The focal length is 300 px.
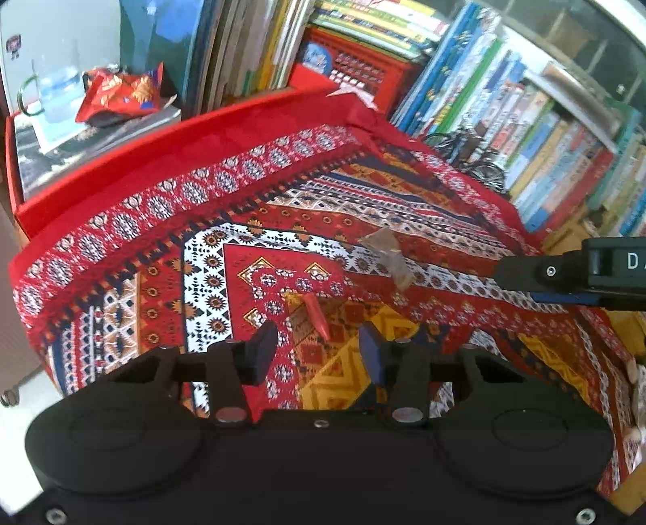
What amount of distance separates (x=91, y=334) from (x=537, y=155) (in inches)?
25.77

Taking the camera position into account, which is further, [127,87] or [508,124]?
[508,124]

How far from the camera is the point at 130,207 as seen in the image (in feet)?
0.793

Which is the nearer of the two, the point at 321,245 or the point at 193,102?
the point at 321,245

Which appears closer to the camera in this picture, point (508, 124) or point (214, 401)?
point (214, 401)

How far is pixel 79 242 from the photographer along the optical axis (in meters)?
0.207

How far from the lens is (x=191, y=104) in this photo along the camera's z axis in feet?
1.159

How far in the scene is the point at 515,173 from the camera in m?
0.454

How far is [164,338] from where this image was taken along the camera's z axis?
0.207m

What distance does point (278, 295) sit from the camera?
0.259m

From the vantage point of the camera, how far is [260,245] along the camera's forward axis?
27.6 cm

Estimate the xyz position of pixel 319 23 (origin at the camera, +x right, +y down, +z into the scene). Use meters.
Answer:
(-0.002, -0.428, 0.438)

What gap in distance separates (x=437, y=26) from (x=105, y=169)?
500 mm

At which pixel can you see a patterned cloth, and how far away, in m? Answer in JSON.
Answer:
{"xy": [169, 210], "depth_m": 0.263}

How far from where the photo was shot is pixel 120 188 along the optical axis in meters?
0.247

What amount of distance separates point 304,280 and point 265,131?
0.684 feet

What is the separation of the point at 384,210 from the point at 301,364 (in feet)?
0.717

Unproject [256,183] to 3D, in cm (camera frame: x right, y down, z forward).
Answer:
(-7.3, -8.0, 32.8)
